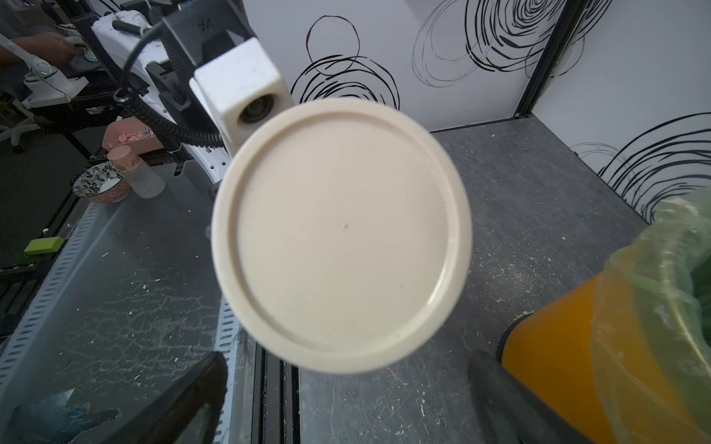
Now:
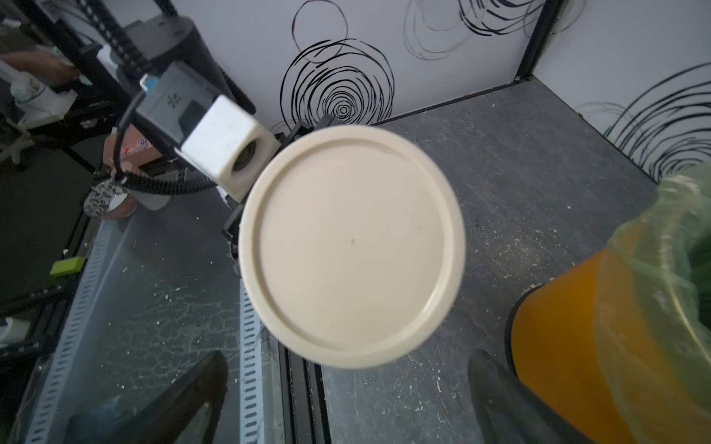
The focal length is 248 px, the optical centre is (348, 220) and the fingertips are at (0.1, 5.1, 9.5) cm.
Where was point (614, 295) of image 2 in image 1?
[612, 313]
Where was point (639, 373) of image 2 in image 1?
[640, 396]
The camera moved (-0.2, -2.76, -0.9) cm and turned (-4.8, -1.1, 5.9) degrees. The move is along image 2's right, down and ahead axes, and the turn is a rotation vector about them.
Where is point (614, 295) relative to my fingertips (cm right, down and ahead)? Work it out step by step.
Same point in image 1: (612, 313)
Lens distortion: small
Without the rotation = (612, 313) rotated by (4.8, 1.1, -5.9) degrees = (623, 264)
Shift in y = 264 - 295 = -31 px
Pixels from centre = 264 - 220 = 44 px
Depth = (focal length * move down - pixels from centre * move ahead) / shift = (248 * (-2.76) - 44 * (-0.9)) / (-31) = (-684.48 - (-39.6)) / (-31) = -644.88 / (-31) = 20.8 cm
Right of the camera ≈ 22.4 cm
Down from the camera ≈ 5.8 cm
From the fingertips = (right, down, depth) - fingertips = (22.4, 5.8, 20.8) - (0.1, 5.1, 9.5) = (22.3, 0.7, 11.3) cm
Would closing now pinch that exact spot? no
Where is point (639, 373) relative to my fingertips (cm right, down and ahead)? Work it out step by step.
Same point in image 1: (640, 396)
Lens distortion: small
Without the rotation = (640, 396) rotated by (4.8, 1.1, -5.9) degrees = (652, 340)
Shift in y = 340 - 373 = -33 px
Pixels from centre = 340 - 220 = 120 px
Depth = (focal length * move down - pixels from centre * move ahead) / shift = (248 * (-2.76) - 120 * (-0.9)) / (-33) = (-684.48 - (-108)) / (-33) = -576.48 / (-33) = 17.5 cm
Right of the camera ≈ 20.6 cm
Down from the camera ≈ 10.1 cm
From the fingertips = (right, down, depth) - fingertips = (20.6, 10.1, 17.5) - (0.1, 5.1, 9.5) = (20.5, 5.0, 8.0) cm
Would closing now pinch that exact spot? no
